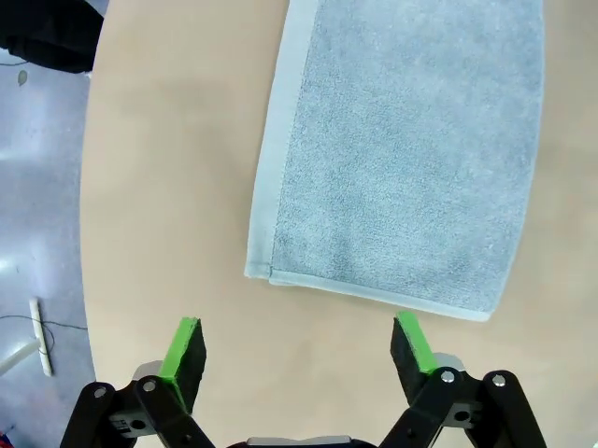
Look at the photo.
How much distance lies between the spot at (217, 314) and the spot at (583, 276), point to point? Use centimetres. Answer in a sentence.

Measured point to point, the spot at (217, 314) and the spot at (583, 276) are 29.3 centimetres apart.

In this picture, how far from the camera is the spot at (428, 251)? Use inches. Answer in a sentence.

In this image, the depth of the spot at (428, 251) is roughly 8.4 inches.

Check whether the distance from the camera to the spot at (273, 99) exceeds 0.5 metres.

No

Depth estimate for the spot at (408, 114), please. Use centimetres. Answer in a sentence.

The distance from the camera to the spot at (408, 114) is 19.6 centimetres.

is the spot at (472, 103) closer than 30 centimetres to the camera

Yes

